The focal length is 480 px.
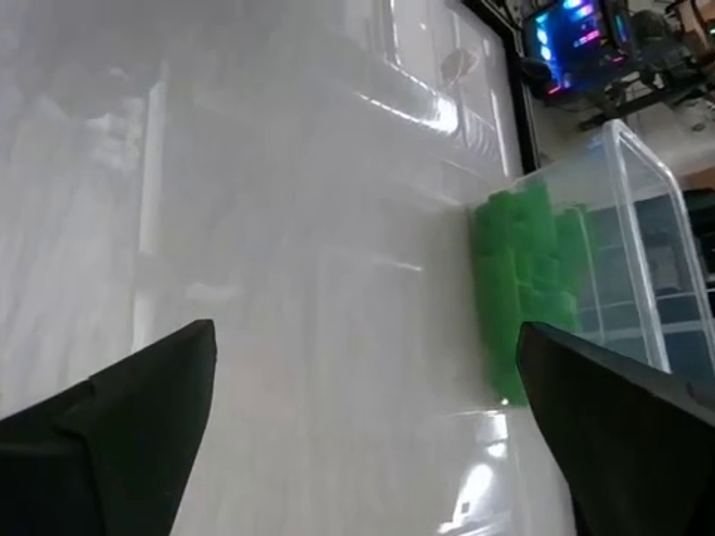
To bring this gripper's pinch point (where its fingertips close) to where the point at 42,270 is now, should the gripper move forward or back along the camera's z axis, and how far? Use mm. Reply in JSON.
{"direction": "forward", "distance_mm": 106}

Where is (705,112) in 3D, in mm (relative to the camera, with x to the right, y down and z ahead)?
(2332, -1047, 3408)

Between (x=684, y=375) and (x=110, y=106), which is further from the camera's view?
(x=684, y=375)

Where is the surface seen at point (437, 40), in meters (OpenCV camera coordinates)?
(0.090, -0.258, 0.556)

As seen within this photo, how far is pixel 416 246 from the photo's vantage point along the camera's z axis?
432 mm

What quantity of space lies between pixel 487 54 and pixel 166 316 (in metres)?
0.570

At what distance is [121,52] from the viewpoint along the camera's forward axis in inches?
10.67

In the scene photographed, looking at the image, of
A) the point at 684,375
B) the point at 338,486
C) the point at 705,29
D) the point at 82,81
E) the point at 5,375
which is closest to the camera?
the point at 5,375

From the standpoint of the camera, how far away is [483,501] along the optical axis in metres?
0.414

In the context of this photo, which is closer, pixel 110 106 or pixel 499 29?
pixel 110 106

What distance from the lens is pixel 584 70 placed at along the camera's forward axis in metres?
2.930

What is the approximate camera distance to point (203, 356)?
93mm

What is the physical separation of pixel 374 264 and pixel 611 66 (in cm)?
314.8

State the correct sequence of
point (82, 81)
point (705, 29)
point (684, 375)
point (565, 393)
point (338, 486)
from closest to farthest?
point (565, 393) < point (82, 81) < point (338, 486) < point (684, 375) < point (705, 29)

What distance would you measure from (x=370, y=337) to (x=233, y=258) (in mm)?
125

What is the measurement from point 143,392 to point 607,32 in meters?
3.346

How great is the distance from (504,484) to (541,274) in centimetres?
19.1

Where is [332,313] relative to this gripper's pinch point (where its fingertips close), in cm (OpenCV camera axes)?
(-2.0, 1.3, 23.3)

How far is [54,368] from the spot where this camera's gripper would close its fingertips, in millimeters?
175

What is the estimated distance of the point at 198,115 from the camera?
0.300m

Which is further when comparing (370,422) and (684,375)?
(684,375)

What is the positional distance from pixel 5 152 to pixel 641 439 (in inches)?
10.40

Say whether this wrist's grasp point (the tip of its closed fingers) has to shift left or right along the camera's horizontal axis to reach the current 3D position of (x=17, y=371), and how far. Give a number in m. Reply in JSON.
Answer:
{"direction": "left", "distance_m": 0.151}

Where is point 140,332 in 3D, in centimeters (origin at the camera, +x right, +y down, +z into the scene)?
(-11.2, 3.3, 24.2)

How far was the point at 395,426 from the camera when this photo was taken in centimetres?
36.0

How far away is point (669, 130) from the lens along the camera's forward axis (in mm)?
3449

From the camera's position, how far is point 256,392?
0.284 metres
